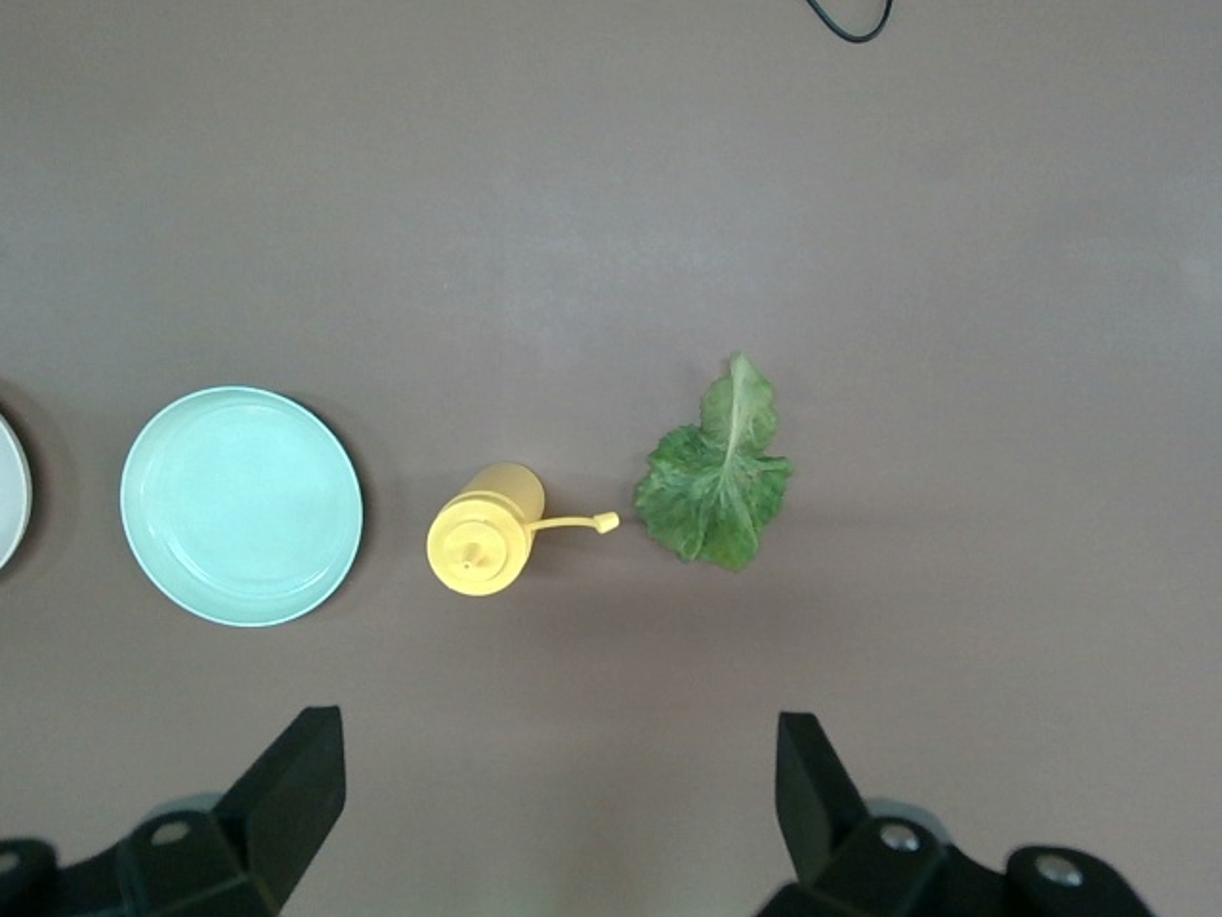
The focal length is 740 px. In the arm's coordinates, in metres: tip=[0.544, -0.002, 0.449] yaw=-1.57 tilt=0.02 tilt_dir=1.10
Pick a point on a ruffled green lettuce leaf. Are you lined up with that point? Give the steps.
Ruffled green lettuce leaf: at (716, 478)
Going straight down, the gripper lands at: (609, 476)
Offset right in the image ~ 0.087 m
Offset up in the image ~ -0.001 m
Image right, in the arm's axes = (cos(yaw), sin(yaw)) = (cos(-1.57), sin(-1.57)) = (0.001, -1.000)
Image up, in the arm's axes = (-sin(yaw), cos(yaw)) = (1.000, 0.001)
Move = offset right * image right + offset up * image up = 0.087 * (0.001, -1.000) + (-0.001) * (1.000, 0.001) = (-0.001, -0.087) m
Target = tip + move = (0.544, -0.002) + (-0.001, -0.087) = (0.543, -0.089) m
Length of the move = sqrt((-0.001)**2 + (-0.087)**2) = 0.087 m
Lined up (within 0.02 m)? 0.087 >= 0.02, so no
